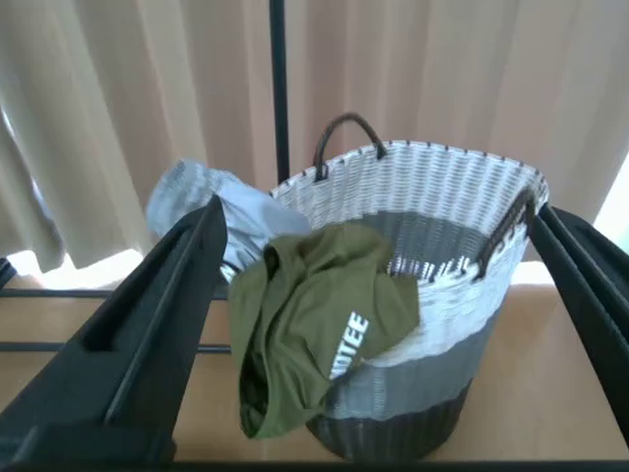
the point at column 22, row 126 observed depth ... 88.2 cm
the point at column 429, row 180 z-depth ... 76.0 cm
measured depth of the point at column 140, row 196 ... 102.7 cm
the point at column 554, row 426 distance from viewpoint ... 76.4 cm
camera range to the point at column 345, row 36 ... 84.7 cm
